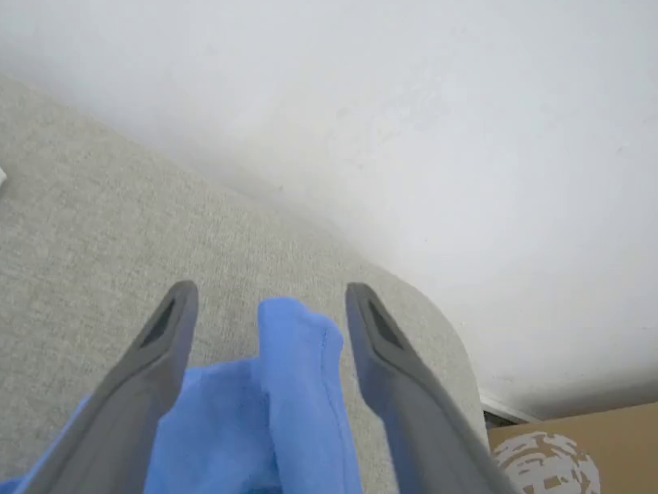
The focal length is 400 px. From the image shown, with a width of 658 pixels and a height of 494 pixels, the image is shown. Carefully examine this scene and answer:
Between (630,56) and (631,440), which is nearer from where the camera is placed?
(630,56)

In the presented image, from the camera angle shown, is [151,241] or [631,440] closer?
[151,241]

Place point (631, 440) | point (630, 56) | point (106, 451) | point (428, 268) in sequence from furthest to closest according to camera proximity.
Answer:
point (631, 440) > point (428, 268) > point (630, 56) > point (106, 451)

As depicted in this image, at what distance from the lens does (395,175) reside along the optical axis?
1.254ft

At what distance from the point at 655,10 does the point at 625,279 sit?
0.32 metres

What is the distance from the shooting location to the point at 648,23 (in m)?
0.27

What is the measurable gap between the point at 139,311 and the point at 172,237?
0.05 metres

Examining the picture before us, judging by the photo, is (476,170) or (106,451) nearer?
(106,451)

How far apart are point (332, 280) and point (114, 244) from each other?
151 mm

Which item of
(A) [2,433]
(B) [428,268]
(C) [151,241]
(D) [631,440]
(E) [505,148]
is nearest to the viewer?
(A) [2,433]

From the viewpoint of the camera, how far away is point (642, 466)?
0.54m

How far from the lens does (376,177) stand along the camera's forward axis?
0.39 m

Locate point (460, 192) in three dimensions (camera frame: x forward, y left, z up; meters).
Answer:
(0.395, -0.121, 0.051)

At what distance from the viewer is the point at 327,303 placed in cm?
26.8

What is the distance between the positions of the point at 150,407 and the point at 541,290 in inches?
21.00

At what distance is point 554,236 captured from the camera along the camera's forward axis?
43.6 cm

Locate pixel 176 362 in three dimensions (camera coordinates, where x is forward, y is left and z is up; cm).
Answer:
(8.3, 3.3, -2.5)

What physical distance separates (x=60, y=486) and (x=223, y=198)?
220mm

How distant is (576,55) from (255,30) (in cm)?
22.1

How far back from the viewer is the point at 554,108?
1.049 ft

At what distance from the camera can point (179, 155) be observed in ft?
1.22

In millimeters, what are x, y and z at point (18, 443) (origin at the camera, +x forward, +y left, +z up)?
(121, 106, -68)

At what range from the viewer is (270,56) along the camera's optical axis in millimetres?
293
